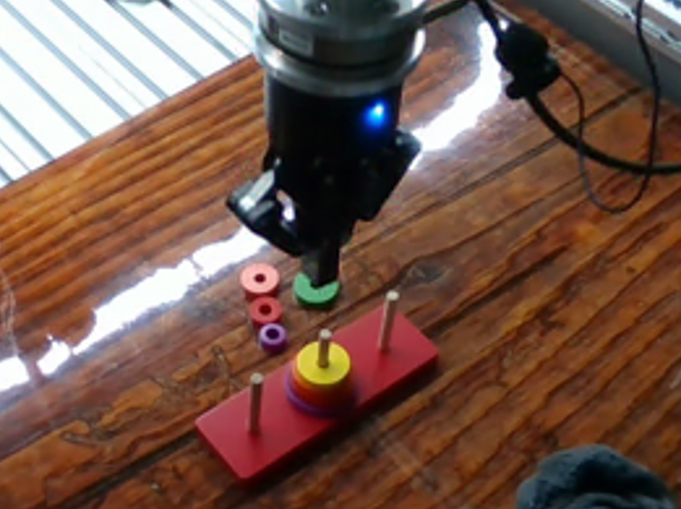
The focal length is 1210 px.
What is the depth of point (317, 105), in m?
0.61
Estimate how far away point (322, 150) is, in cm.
63.3
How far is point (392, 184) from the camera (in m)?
0.71
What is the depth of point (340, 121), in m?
0.62
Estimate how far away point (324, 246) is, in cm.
71.4
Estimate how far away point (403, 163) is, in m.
0.71
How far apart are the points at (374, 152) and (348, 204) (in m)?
0.04
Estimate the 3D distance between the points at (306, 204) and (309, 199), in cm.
0.5
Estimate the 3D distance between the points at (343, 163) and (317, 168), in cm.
2.0
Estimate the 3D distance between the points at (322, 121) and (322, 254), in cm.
12.0
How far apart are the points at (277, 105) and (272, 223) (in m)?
0.07
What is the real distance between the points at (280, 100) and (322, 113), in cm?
2.6
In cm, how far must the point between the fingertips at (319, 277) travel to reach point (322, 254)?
3.3
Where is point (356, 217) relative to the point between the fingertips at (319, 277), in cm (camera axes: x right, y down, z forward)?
2.1, -3.5, -3.0
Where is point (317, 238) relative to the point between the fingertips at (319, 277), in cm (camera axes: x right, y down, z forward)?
-0.3, -2.1, -4.8
